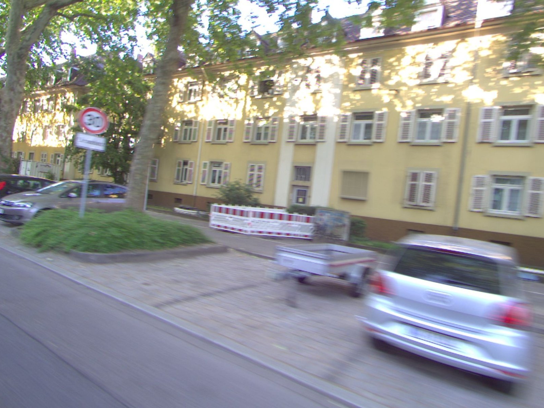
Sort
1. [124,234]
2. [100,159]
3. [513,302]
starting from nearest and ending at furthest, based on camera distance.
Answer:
[513,302], [124,234], [100,159]

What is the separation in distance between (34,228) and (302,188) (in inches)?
539

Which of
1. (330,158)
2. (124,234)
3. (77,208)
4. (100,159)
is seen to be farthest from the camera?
(100,159)

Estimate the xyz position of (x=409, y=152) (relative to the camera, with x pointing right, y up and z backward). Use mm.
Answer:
(6776, 2448, -16168)

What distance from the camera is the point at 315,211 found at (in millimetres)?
14782

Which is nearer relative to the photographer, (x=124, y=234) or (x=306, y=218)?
(x=124, y=234)

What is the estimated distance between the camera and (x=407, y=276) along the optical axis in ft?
11.8

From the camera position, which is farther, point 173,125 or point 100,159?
point 173,125

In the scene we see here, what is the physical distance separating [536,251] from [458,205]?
3.34 meters

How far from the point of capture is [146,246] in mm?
7999

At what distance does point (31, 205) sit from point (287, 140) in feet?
43.7

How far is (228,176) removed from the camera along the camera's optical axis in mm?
22732

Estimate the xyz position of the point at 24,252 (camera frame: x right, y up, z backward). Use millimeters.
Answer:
(-5195, -989, -7378)

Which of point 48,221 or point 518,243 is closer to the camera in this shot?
point 48,221

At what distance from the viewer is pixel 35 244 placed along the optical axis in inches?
295

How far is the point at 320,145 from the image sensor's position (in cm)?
1888

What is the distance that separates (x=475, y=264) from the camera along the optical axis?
341cm

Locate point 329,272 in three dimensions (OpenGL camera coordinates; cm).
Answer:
(97, -111, -557)

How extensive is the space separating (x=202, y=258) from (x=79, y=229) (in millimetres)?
2810

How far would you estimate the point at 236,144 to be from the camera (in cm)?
2263

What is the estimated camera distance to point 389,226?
54.0ft

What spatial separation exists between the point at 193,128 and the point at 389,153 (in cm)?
1453

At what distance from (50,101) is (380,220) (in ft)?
124
